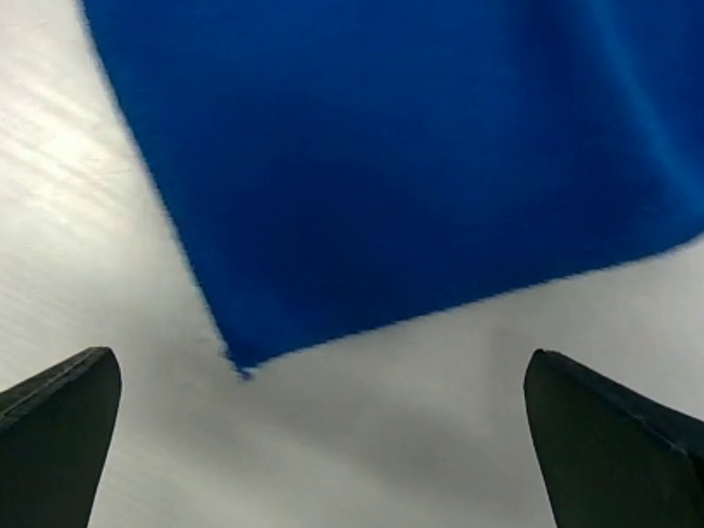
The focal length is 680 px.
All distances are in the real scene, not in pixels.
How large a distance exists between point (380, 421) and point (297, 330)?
3.6 cm

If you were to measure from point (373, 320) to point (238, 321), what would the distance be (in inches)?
1.37

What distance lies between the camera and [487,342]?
182mm

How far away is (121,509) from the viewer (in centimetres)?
19.1

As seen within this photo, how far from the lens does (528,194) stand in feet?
0.550

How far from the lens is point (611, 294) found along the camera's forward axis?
18.0 cm

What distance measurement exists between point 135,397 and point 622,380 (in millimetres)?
133

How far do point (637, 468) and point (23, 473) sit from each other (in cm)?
9.1

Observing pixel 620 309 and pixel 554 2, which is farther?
pixel 620 309

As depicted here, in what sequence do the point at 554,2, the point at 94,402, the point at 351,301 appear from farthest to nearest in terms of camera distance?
the point at 351,301 → the point at 554,2 → the point at 94,402

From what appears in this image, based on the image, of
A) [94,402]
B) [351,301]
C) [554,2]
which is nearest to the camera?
[94,402]

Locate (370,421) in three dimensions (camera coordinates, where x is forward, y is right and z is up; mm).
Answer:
(187, 5, -43)

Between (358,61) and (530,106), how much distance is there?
0.136 feet

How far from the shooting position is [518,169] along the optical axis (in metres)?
0.166

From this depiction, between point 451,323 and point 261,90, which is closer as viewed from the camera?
point 261,90

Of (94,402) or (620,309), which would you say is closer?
(94,402)

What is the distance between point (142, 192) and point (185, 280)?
2.5cm

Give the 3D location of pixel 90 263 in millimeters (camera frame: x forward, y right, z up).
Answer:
(171, -67, 0)

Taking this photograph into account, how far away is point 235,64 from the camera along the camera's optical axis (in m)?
0.157

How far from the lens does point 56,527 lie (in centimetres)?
11.4

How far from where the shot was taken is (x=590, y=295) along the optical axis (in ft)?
0.591

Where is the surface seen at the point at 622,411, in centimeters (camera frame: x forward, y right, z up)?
(10.4, 4.1, -2.2)

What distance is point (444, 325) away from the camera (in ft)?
0.592
